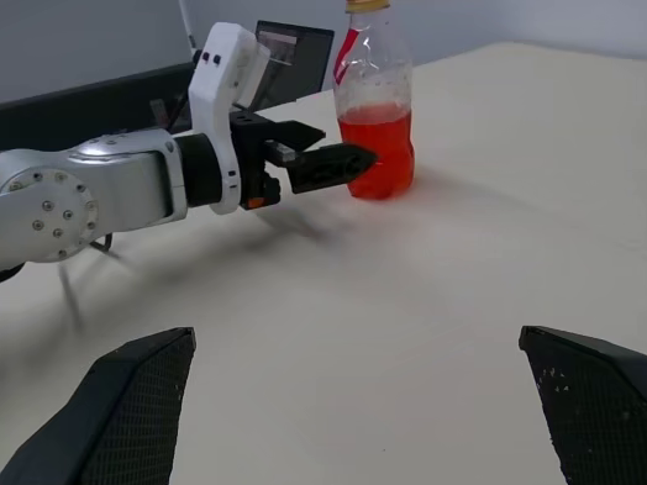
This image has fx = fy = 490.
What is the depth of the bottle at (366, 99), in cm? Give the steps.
Physical size ~ 5.7 cm
Edges: (335, 100), (410, 99)
Size in the image = sqrt((410 - 335)**2 + (100 - 99)**2) = 75 px
Distance from the camera = focal length * physical size / size in the image = 490 * 5.7 / 75 = 37.2 cm
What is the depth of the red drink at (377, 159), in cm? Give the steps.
Physical size ~ 7.4 cm
Edges: (373, 105), (380, 199)
Size in the image = sqrt((380 - 373)**2 + (199 - 105)**2) = 94 px
Distance from the camera = focal length * physical size / size in the image = 490 * 7.4 / 94 = 38.6 cm
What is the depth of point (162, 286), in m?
0.342
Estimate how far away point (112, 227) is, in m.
0.309
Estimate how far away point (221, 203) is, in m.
0.341
